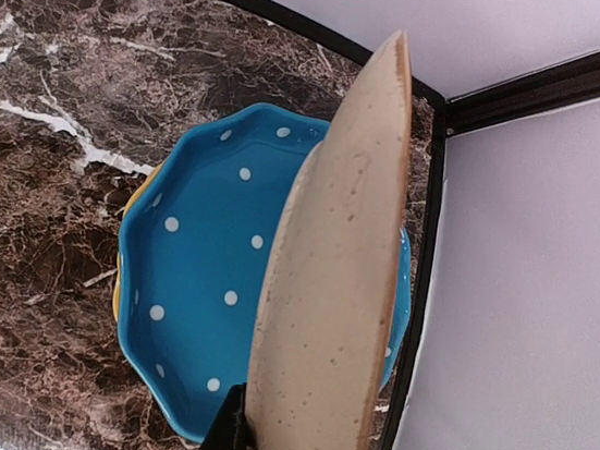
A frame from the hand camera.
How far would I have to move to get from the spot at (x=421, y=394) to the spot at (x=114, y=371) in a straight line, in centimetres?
They're about 30.4 centimetres apart.
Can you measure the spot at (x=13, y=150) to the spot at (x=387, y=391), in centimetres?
roughly 34.8 centimetres
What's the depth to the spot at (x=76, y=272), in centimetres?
It's about 19.5 centimetres away.
